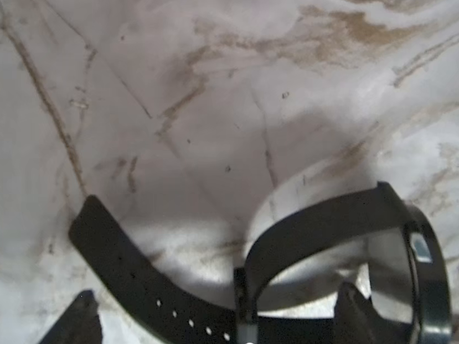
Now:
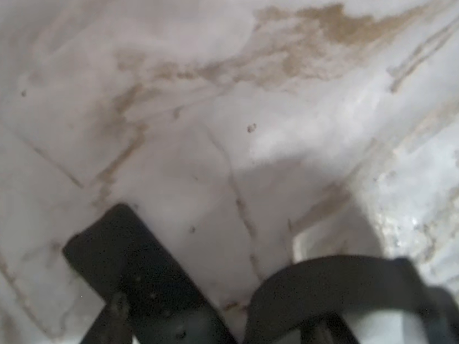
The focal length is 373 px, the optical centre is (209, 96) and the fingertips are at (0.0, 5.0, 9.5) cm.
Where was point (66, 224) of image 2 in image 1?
[133, 146]
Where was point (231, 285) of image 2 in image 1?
[251, 223]
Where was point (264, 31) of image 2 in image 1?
[305, 23]
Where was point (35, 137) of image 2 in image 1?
[124, 73]
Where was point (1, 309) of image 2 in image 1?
[69, 208]
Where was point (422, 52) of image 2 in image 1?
[420, 60]
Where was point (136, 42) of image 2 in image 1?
[210, 14]
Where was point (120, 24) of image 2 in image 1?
out of view
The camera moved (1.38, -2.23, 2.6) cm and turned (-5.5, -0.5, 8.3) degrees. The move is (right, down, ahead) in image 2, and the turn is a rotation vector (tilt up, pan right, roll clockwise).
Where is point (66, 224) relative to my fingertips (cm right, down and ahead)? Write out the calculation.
In image 1: (133, 146)
Lens distortion: small
Without the rotation = (133, 146) rotated by (5.5, 0.5, -8.3) degrees = (142, 120)
Disparity in y = 120 - 224 = -104 px
Pixels from centre = 120 - 96 = 24 px
Depth = (focal length · move down - pixels from centre · move ahead) / disparity = (373 · (-2.23) - 24 · 2.6) / (-104) = (-831.79 - 62.4) / (-104) = -894.19 / (-104) = 8.6 cm
Right of the camera ≈ -3.3 cm
Down from the camera ≈ 2.8 cm
From the fingertips = (right, down, depth) - fingertips = (-3.3, 2.8, 8.6) - (0.0, 5.0, 9.5) = (-3.3, -2.2, -0.9) cm
Is that point where the fingertips would close? no
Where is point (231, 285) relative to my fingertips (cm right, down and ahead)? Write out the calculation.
In image 1: (251, 223)
Lens distortion: small
Without the rotation = (251, 223) rotated by (5.5, 0.5, -8.3) degrees = (268, 177)
Disparity in y = 177 - 285 = -108 px
Pixels from centre = 177 - 96 = 81 px
Depth = (focal length · move down - pixels from centre · move ahead) / disparity = (373 · (-2.23) - 81 · 2.6) / (-108) = (-831.79 - 210.6) / (-108) = -1042.39 / (-108) = 9.7 cm
Right of the camera ≈ 0.6 cm
Down from the camera ≈ 4.6 cm
From the fingertips = (right, down, depth) - fingertips = (0.6, 4.6, 9.7) - (0.0, 5.0, 9.5) = (0.6, -0.4, 0.2) cm
Is that point where the fingertips would close? yes
